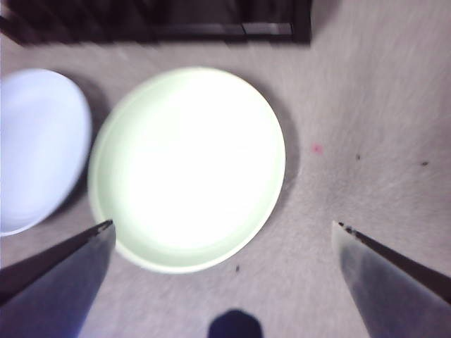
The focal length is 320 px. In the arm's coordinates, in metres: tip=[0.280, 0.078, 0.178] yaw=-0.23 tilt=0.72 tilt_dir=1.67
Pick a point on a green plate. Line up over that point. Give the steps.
Green plate: at (187, 170)
Spot straight below the gripper: (278, 249)
Error right in the picture ≈ -0.090 m
Error up in the picture ≈ 0.081 m
Picture right, in the arm's axes = (cos(yaw), sin(yaw)) = (cos(-0.23), sin(-0.23)) = (0.974, -0.228)
Picture up, in the arm's axes = (-sin(yaw), cos(yaw)) = (0.228, 0.974)
Move = error right × picture right + error up × picture up = -0.090 × (0.974, -0.228) + 0.081 × (0.228, 0.974) = (-0.069, 0.099) m
New position = tip + move = (0.280, 0.078) + (-0.069, 0.099) = (0.211, 0.177) m
Distance to move = √((-0.069)² + 0.099²) = 0.121 m
Lined up to begin with (within 0.02 m)? 0.121 ≥ 0.02, so no
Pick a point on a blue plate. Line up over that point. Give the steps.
Blue plate: at (35, 148)
Spot straight below the gripper: (278, 249)
Error right in the picture ≈ -0.288 m
Error up in the picture ≈ 0.121 m
Picture right, in the arm's axes = (cos(yaw), sin(yaw)) = (cos(-0.23), sin(-0.23)) = (0.974, -0.228)
Picture up, in the arm's axes = (-sin(yaw), cos(yaw)) = (0.228, 0.974)
Move = error right × picture right + error up × picture up = -0.288 × (0.974, -0.228) + 0.121 × (0.228, 0.974) = (-0.253, 0.184) m
New position = tip + move = (0.280, 0.078) + (-0.253, 0.184) = (0.027, 0.262) m
Distance to move = √((-0.253)² + 0.184²) = 0.313 m
Lined up to begin with (within 0.02 m)? 0.313 ≥ 0.02, so no
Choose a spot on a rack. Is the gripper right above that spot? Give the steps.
Rack: at (162, 21)
Spot straight below the gripper: (278, 249)
Error right in the picture ≈ -0.123 m
Error up in the picture ≈ 0.260 m
Picture right, in the arm's axes = (cos(yaw), sin(yaw)) = (cos(-0.23), sin(-0.23)) = (0.974, -0.228)
Picture up, in the arm's axes = (-sin(yaw), cos(yaw)) = (0.228, 0.974)
Move = error right × picture right + error up × picture up = -0.123 × (0.974, -0.228) + 0.260 × (0.228, 0.974) = (-0.061, 0.281) m
New position = tip + move = (0.280, 0.078) + (-0.061, 0.281) = (0.219, 0.359) m
Distance to move = √((-0.061)² + 0.281²) = 0.288 m
Lined up (within 0.02 m)? 0.288 ≥ 0.02, so no
